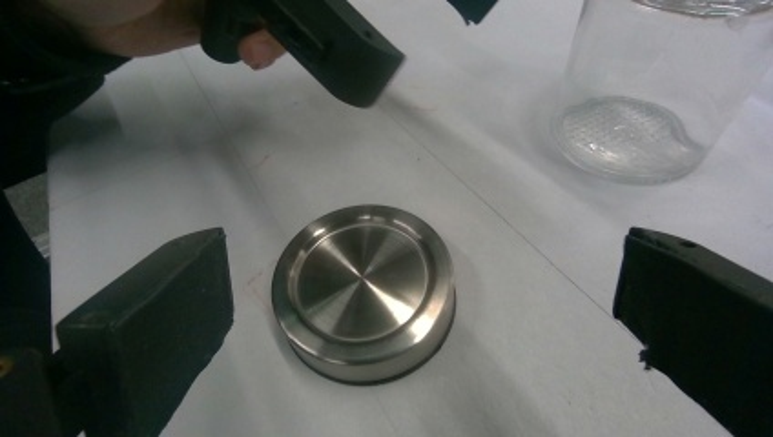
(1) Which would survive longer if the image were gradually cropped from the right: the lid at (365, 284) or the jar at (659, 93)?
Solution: the lid
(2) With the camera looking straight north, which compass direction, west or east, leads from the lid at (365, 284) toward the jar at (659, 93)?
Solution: east
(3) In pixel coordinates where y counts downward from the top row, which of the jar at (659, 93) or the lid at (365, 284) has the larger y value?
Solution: the lid
